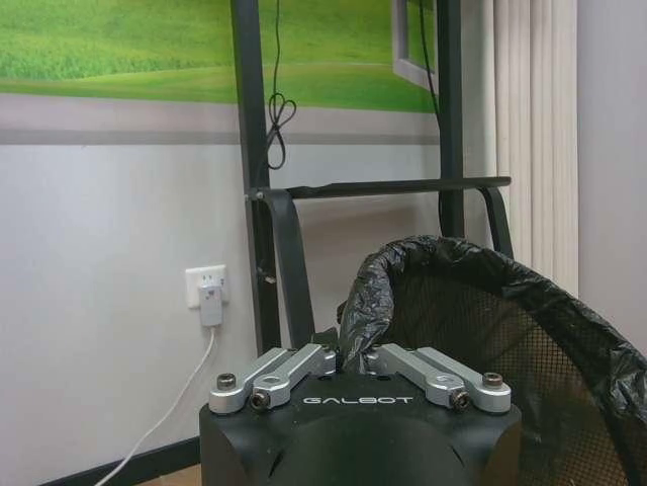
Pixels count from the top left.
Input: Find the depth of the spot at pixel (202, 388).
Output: 872 millimeters
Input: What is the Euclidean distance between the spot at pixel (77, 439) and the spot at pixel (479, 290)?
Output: 845 millimeters
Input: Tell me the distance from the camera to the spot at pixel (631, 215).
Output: 1097 millimeters
